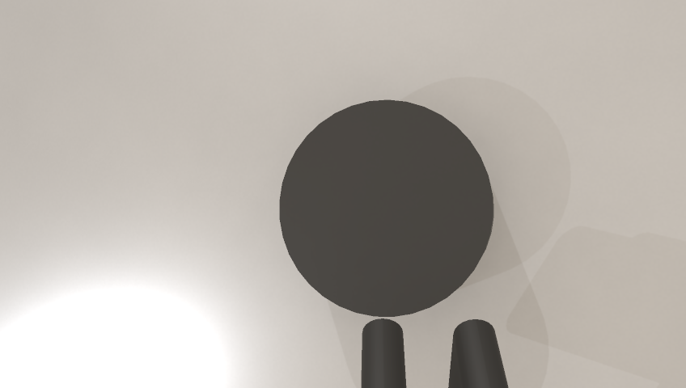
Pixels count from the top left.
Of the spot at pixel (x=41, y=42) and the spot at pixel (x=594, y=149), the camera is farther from the spot at pixel (x=41, y=42).
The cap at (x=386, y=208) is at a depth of 13.4cm.
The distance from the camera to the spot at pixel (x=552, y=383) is 14.0cm.
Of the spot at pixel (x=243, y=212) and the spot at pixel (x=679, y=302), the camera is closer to the spot at pixel (x=679, y=302).
